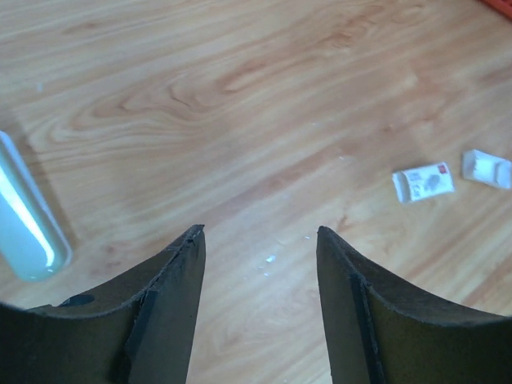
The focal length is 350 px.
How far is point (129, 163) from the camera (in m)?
0.270
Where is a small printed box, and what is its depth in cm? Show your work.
Pixel: (421, 183)
Endpoints: (396, 188), (451, 175)
Size in pixels = sqrt((451 - 396)^2 + (188 - 175)^2) = 57 px
Physical size: about 5.7 cm
Depth = focal length * physical size / size in pixels = 350 * 5.7 / 57 = 35.0 cm
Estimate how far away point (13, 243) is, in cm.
20.3
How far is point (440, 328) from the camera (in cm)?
4.7
